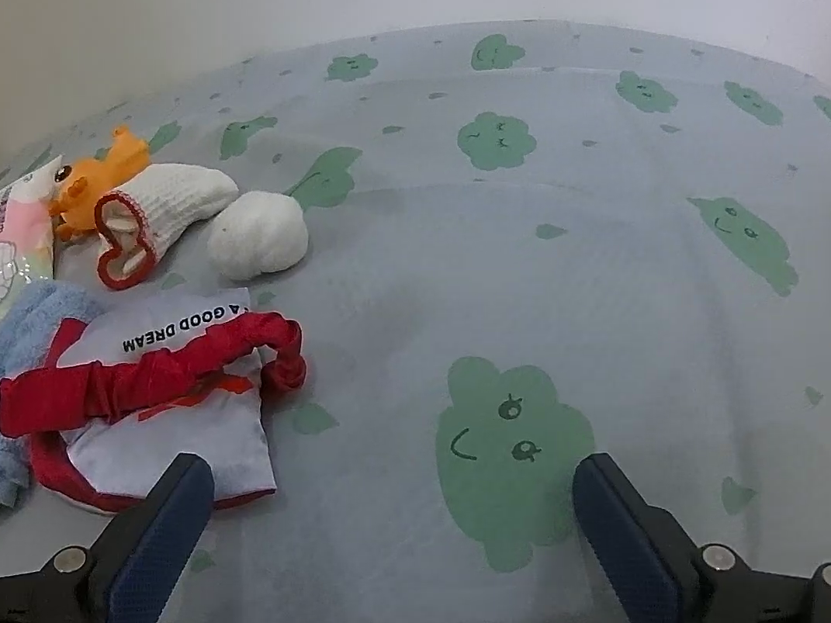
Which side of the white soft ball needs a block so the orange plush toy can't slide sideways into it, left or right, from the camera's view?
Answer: left
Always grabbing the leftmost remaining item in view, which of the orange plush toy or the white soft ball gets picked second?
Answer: the white soft ball
